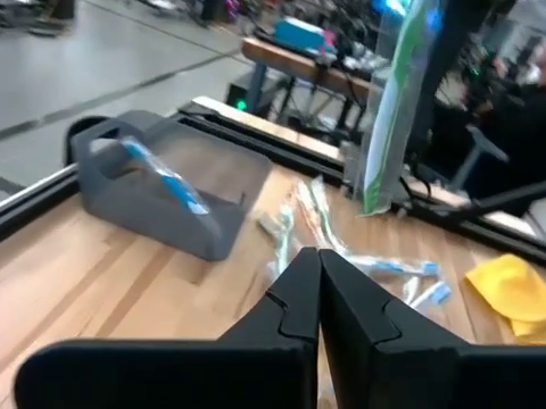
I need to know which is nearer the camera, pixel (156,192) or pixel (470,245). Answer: Pixel (156,192)
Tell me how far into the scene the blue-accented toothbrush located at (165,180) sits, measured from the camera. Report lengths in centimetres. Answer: 45.9 centimeters
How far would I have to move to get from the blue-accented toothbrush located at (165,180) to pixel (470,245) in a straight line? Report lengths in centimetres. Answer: 51.0 centimeters
